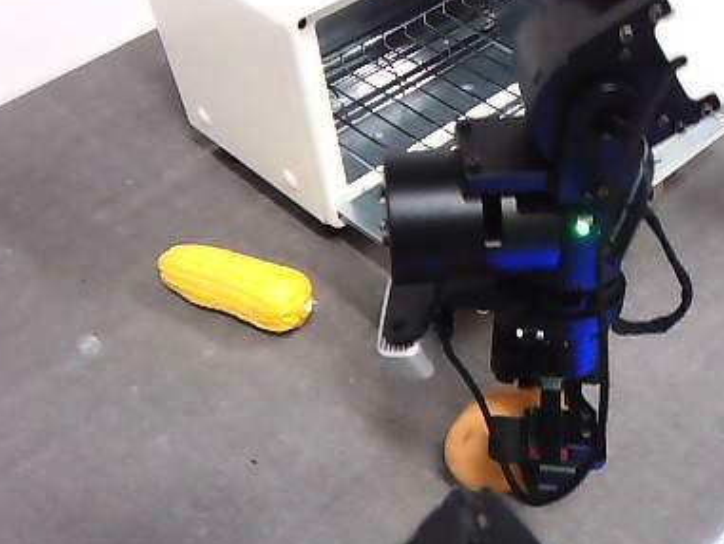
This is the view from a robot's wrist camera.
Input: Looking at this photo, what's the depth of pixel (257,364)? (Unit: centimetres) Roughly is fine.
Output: Roughly 62 cm
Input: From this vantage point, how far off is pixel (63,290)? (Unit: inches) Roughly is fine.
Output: Roughly 28 in
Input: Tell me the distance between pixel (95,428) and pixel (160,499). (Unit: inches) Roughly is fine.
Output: Roughly 3 in
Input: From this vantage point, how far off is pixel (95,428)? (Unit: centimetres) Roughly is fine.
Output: Roughly 60 cm
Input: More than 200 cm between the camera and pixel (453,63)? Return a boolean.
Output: False
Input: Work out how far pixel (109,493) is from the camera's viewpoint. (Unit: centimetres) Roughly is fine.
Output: Roughly 56 cm
